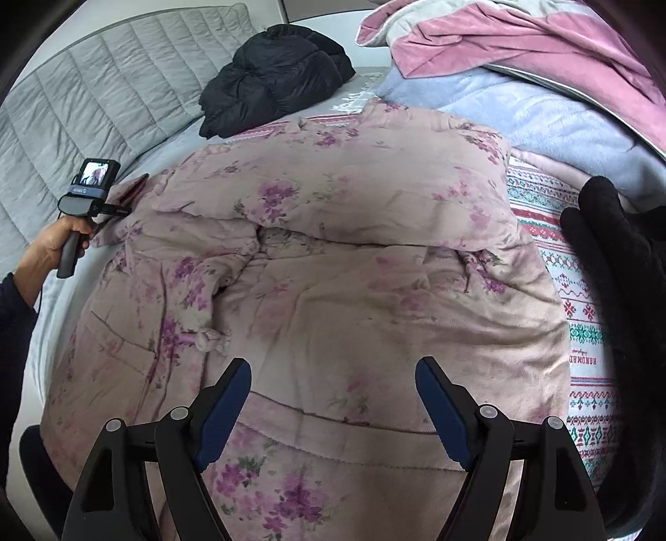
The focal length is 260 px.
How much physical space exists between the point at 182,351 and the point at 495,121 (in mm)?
467

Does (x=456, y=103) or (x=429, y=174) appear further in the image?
(x=456, y=103)

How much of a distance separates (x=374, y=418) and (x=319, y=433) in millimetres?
32

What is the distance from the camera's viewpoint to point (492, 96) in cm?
24.2

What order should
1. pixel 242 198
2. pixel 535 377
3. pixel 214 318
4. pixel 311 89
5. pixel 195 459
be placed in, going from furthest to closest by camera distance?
1. pixel 311 89
2. pixel 242 198
3. pixel 214 318
4. pixel 535 377
5. pixel 195 459

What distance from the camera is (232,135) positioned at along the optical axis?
1.711ft

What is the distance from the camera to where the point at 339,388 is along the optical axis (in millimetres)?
136

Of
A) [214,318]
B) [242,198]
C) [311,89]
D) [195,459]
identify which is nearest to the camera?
[195,459]

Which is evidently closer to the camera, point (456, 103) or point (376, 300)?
point (376, 300)

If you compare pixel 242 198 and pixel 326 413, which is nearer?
pixel 326 413

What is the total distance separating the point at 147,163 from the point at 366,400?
0.821 m

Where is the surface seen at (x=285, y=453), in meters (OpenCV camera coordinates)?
(-0.028, 0.094, 0.122)

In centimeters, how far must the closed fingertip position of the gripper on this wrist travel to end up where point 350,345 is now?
1.9

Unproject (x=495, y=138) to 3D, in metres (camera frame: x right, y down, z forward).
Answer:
(0.195, -0.181, 0.223)

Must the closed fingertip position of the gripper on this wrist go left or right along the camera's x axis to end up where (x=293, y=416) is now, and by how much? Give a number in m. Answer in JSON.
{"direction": "left", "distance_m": 0.025}

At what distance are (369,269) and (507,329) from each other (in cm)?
10.4

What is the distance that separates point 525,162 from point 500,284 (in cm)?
29.6

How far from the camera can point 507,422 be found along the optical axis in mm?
61

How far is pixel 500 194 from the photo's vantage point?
18.1 cm

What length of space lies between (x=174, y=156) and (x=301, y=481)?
704 mm

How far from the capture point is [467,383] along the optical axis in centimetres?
12.2

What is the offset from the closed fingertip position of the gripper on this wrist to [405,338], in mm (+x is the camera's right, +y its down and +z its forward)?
(40, -8, 13)

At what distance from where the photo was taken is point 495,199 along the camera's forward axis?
17.7 cm

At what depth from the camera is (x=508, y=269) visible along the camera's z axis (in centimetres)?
15.6

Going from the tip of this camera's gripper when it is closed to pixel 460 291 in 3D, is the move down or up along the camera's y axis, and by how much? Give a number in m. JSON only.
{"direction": "up", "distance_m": 0.035}

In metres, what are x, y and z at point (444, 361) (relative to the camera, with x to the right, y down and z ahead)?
(0.062, 0.041, 0.131)

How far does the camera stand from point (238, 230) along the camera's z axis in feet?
0.822
